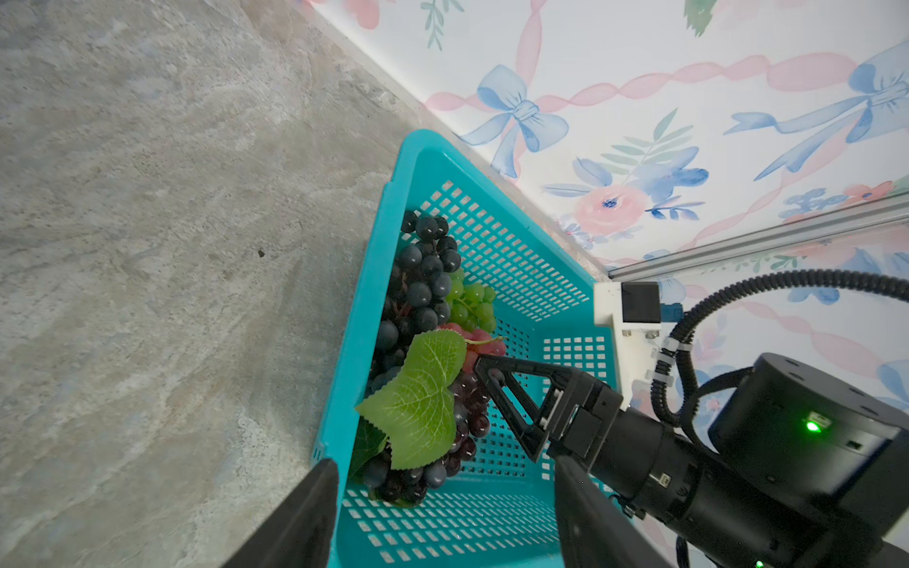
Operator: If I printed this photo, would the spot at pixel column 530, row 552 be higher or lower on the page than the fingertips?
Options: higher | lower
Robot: lower
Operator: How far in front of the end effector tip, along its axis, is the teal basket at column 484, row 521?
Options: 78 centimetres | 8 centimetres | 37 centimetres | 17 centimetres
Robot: 8 centimetres
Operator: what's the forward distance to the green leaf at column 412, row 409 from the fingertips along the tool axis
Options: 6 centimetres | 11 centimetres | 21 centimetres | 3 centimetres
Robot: 6 centimetres
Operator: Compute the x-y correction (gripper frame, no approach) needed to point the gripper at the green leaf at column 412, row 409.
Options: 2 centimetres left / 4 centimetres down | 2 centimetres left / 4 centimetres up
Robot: 2 centimetres left / 4 centimetres down
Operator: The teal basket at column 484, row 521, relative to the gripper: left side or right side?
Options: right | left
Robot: right
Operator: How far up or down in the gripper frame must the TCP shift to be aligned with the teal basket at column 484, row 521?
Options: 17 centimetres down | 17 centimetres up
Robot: 17 centimetres down
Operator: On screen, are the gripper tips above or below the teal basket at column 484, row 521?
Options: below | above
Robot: above
